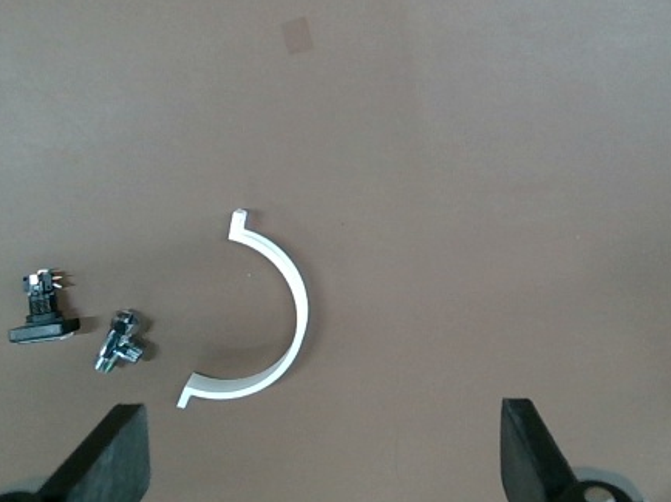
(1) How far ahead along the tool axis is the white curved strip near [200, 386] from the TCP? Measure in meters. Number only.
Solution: 0.374
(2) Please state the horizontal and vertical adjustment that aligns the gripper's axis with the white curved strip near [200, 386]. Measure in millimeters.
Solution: 142 to the left and 154 down
